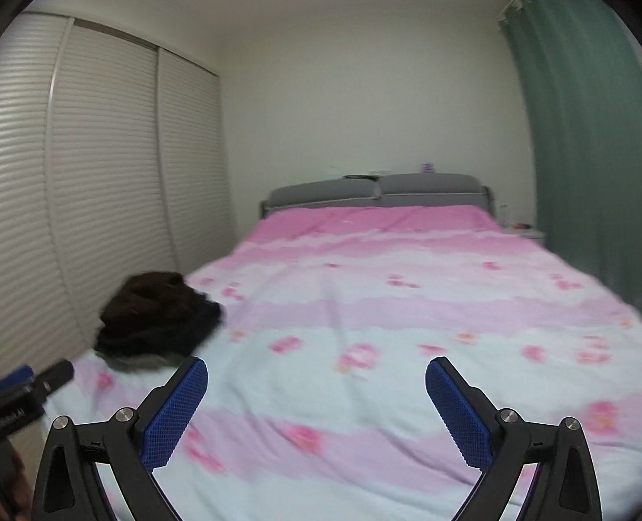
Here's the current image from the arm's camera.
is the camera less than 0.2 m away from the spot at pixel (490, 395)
no
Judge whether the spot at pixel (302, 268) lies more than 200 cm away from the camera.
no
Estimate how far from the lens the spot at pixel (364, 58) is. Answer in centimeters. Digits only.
191.4
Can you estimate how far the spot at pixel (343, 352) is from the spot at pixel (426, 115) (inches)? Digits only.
88.7
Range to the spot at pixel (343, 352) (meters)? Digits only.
0.505
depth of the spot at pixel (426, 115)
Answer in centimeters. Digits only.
195.9
